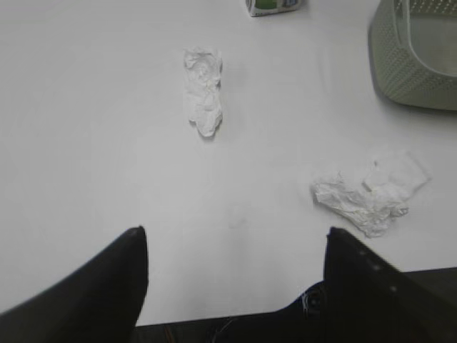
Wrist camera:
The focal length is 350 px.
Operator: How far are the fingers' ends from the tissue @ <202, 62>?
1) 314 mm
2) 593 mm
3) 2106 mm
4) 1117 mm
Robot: 1
